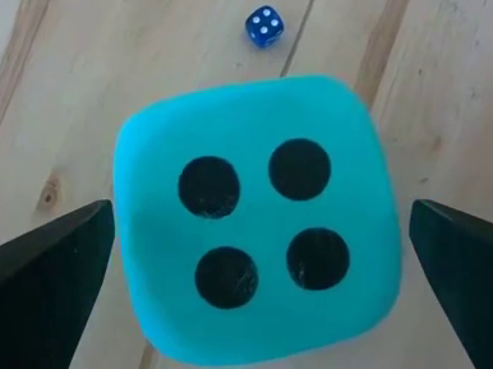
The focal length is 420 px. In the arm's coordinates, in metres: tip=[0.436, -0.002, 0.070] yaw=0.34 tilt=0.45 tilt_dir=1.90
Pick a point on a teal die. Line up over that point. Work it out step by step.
Teal die: pixel (254, 216)
Spot straight below the gripper: (264, 214)
Offset right in the picture ≈ -0.002 m
Offset up in the picture ≈ 0.000 m
Picture right, in the arm's axes = (cos(yaw), sin(yaw)) = (cos(0.34), sin(0.34)) = (0.943, 0.333)
Picture up, in the arm's axes = (-sin(yaw), cos(yaw)) = (-0.333, 0.943)
Move = offset right × picture right + offset up × picture up = -0.002 × (0.943, 0.333) + 0.000 × (-0.333, 0.943) = (-0.002, -0.001) m
Target = tip + move = (0.436, -0.002) + (-0.002, -0.001) = (0.434, -0.003) m
Distance to move = √((-0.002)² + (-0.001)²) = 0.002 m
Lined up already (within 0.02 m)? 0.002 < 0.02, so yes
